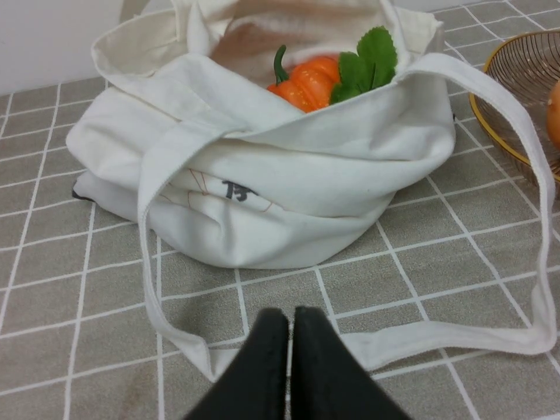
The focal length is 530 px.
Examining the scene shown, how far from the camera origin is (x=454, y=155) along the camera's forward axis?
382mm

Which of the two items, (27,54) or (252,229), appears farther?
(27,54)

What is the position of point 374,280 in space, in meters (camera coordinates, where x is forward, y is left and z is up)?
(0.303, -0.054, -0.041)

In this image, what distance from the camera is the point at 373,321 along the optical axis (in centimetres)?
28.3

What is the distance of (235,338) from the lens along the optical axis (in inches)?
11.21

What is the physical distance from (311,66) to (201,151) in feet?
0.410

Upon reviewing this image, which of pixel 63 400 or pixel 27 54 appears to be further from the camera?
pixel 27 54

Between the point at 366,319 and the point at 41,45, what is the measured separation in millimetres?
429

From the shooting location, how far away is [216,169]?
0.277 metres

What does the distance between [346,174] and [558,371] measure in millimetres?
140

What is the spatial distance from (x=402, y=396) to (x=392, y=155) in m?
0.127

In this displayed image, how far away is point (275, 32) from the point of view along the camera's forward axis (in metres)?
0.373

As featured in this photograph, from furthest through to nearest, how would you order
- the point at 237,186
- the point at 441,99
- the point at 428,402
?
the point at 441,99
the point at 237,186
the point at 428,402

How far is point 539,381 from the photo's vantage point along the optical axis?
24.6cm

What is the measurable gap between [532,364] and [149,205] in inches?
7.85

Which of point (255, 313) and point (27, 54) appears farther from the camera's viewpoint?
point (27, 54)

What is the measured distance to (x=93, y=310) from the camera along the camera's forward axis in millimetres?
313

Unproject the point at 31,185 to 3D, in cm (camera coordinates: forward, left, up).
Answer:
(41.8, 19.6, 2.0)

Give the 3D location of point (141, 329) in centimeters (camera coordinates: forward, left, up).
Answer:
(29.8, 7.8, -6.8)

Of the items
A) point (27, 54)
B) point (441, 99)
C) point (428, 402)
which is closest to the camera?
point (428, 402)

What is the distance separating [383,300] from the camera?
293 millimetres

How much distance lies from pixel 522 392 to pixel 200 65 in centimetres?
24.8

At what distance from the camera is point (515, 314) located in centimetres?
27.6
